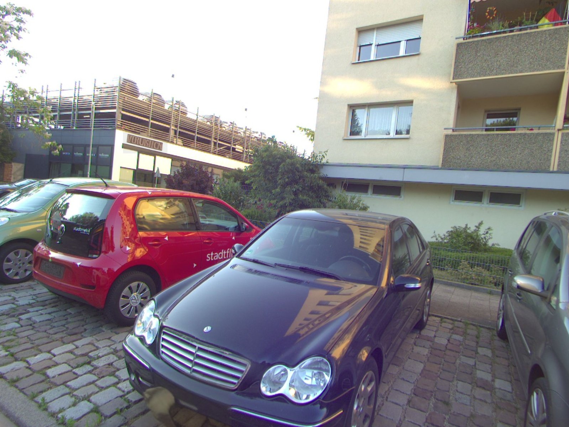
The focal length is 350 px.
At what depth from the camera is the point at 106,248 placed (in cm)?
365

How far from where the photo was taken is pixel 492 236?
10.7m

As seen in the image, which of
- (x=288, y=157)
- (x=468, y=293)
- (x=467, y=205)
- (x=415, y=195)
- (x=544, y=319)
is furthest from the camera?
(x=288, y=157)

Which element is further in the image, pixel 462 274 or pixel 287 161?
pixel 287 161

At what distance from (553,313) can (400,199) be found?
1025 centimetres

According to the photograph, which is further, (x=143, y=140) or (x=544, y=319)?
(x=143, y=140)

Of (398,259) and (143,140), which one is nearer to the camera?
(398,259)

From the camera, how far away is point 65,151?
30.8 m

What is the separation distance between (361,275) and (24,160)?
41247 millimetres

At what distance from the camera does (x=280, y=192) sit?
12563 millimetres

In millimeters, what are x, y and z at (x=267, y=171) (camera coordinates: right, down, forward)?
(-633, -1541, 13373)

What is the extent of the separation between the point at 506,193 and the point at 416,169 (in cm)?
269

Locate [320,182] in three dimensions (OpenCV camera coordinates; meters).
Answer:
(1.28, -1.07, 12.59)

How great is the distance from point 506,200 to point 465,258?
361cm

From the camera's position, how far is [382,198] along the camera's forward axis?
12.7 m

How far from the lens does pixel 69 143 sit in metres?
30.5

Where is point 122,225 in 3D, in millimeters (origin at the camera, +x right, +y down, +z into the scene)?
(-1748, 121, 3764)

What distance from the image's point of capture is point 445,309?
5492 mm

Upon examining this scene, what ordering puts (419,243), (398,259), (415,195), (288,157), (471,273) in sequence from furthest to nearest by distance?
(288,157), (415,195), (471,273), (419,243), (398,259)

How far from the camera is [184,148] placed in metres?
33.4

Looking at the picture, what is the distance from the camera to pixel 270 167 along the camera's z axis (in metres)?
13.3

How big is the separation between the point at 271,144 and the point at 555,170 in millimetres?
9112

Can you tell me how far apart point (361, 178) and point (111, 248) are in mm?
9873
